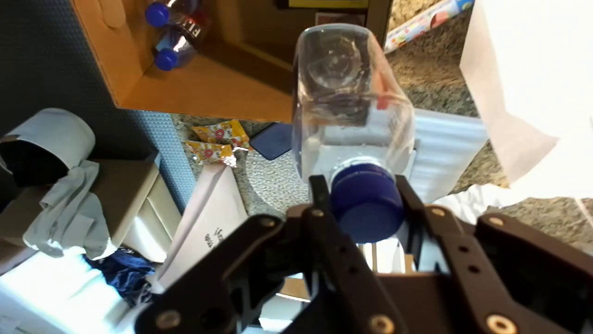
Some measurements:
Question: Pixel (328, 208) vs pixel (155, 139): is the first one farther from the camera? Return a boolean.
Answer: false

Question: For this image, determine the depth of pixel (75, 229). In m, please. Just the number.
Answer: 1.782

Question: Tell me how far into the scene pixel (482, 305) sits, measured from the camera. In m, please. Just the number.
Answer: 0.074

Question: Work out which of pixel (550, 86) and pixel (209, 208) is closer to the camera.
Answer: pixel (550, 86)

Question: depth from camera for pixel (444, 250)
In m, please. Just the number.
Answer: 0.098

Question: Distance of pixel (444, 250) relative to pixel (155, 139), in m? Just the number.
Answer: 2.218

